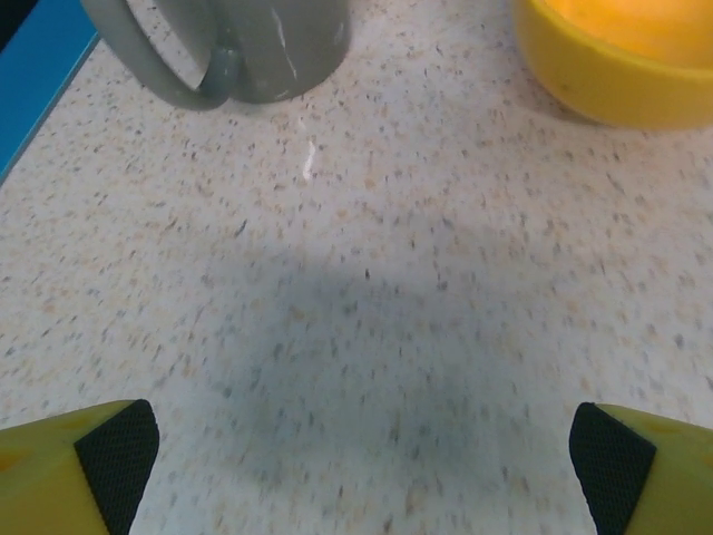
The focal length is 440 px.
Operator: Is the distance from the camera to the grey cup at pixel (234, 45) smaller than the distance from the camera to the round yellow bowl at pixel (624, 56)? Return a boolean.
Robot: false
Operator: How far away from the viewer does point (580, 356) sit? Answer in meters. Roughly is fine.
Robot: approx. 0.15 meters
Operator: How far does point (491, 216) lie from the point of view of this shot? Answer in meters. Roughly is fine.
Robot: approx. 0.17 meters
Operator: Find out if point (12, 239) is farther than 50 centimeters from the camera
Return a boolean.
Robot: false
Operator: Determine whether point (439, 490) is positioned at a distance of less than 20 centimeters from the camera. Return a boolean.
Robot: true
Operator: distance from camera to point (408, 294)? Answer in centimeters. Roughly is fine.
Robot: approx. 16 centimeters
